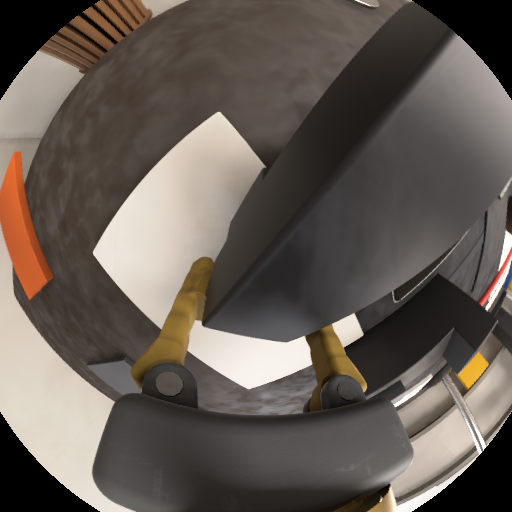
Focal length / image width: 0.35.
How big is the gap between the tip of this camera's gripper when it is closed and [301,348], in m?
0.130

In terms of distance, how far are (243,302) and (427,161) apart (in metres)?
0.065

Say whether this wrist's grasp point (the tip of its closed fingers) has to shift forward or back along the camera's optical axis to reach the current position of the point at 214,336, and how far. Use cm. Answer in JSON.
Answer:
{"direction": "forward", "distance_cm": 5.5}

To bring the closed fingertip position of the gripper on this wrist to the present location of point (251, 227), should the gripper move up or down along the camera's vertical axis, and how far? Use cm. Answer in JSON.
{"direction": "up", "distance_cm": 3.1}

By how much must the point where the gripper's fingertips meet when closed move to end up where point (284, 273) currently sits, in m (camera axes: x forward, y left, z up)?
(-0.087, -0.010, 0.017)

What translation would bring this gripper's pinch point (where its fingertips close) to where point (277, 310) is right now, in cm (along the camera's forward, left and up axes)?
(-6.9, -1.0, 0.1)

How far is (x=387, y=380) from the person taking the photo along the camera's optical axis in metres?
0.137

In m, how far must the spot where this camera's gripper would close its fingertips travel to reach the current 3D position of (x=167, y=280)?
0.088

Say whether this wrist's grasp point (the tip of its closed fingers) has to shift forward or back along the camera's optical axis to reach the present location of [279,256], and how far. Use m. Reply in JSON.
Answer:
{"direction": "back", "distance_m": 0.092}

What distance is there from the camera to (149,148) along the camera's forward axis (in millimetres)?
125

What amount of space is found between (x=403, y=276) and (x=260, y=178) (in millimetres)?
80

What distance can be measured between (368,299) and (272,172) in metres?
0.061

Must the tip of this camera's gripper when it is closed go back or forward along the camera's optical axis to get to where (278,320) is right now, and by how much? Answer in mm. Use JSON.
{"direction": "back", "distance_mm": 61}

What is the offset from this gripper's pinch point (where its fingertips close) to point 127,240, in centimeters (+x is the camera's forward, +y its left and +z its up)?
(1.1, 12.3, 3.7)

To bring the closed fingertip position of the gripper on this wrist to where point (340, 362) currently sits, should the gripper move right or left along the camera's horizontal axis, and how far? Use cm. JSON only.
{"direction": "right", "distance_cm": 4.1}

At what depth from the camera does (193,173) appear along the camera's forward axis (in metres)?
0.127

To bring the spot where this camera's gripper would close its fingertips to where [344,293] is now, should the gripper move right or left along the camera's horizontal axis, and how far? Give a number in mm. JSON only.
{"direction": "right", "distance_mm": 32}

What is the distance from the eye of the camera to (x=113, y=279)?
0.161m

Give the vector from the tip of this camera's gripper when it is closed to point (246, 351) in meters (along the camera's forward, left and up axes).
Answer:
(0.065, 0.009, -0.095)

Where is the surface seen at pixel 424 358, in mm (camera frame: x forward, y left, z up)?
(126, -207, -126)
